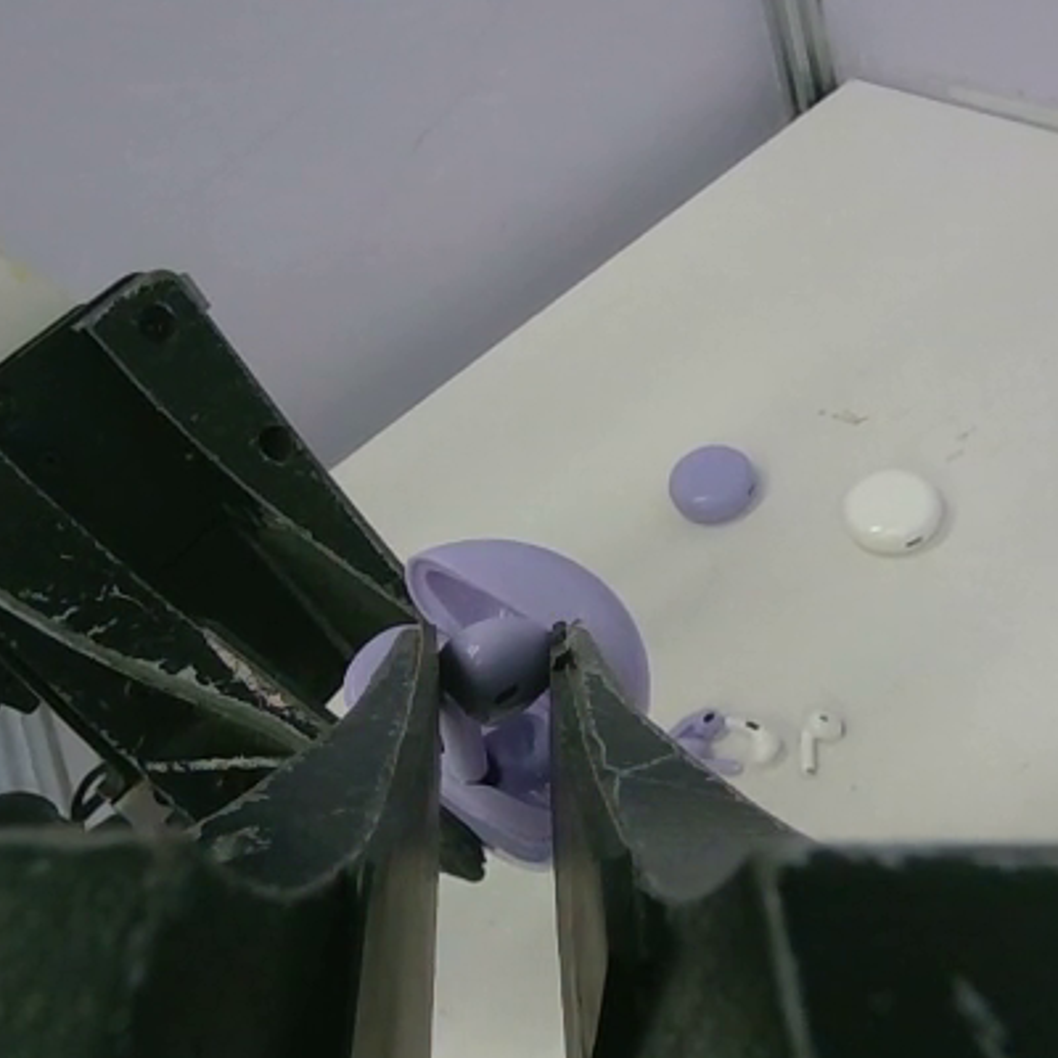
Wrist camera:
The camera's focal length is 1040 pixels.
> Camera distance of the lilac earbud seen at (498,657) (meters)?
0.14
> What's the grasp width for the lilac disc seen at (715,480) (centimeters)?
5
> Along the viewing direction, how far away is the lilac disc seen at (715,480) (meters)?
0.59
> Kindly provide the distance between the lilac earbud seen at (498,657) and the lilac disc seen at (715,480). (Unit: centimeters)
46
